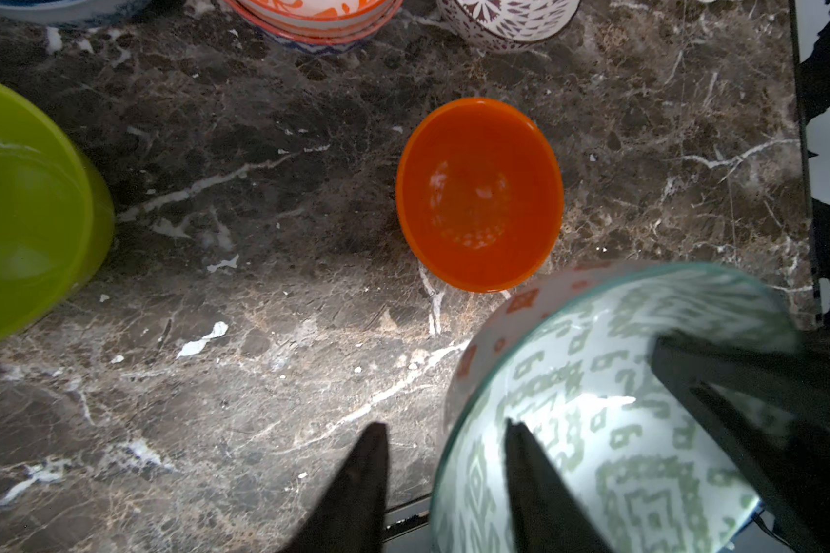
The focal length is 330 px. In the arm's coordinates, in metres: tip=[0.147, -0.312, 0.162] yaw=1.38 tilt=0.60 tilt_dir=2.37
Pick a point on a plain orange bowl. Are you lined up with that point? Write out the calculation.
Plain orange bowl: at (480, 195)
Where the gripper would land, going straight down: (446, 437)
Gap right in the picture: about 0.074 m
Gap up in the picture: about 0.093 m
Picture right, in the arm's axes = (cos(yaw), sin(yaw)) = (cos(1.38), sin(1.38)) = (0.190, 0.982)
Picture up, in the arm's axes = (-sin(yaw), cos(yaw)) = (-0.982, 0.190)
Move = gap right * picture right + gap up * picture up = 0.074 * (0.190, 0.982) + 0.093 * (-0.982, 0.190) = (-0.077, 0.090) m
New position = tip + move = (0.147, -0.312) + (-0.077, 0.090) = (0.070, -0.222) m
Length of the move = sqrt((-0.077)^2 + 0.090^2) = 0.118 m
Lined up (within 0.02 m)? 0.118 >= 0.02, so no
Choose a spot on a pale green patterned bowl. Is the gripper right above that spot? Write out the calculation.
Pale green patterned bowl: at (619, 414)
Where the gripper would land, going straight down: (446, 437)
Gap right in the picture: about 0.085 m
Gap up in the picture: about -0.014 m, after correcting for the viewing angle (in raw pixels, the point is above the landing spot)
Picture right, in the arm's axes = (cos(yaw), sin(yaw)) = (cos(1.38), sin(1.38)) = (0.190, 0.982)
Picture up, in the arm's axes = (-sin(yaw), cos(yaw)) = (-0.982, 0.190)
Move = gap right * picture right + gap up * picture up = 0.085 * (0.190, 0.982) + (-0.014) * (-0.982, 0.190) = (0.030, 0.081) m
New position = tip + move = (0.147, -0.312) + (0.030, 0.081) = (0.177, -0.231) m
Length of the move = sqrt(0.030^2 + 0.081^2) = 0.086 m
Lined up (within 0.02 m)? 0.086 >= 0.02, so no
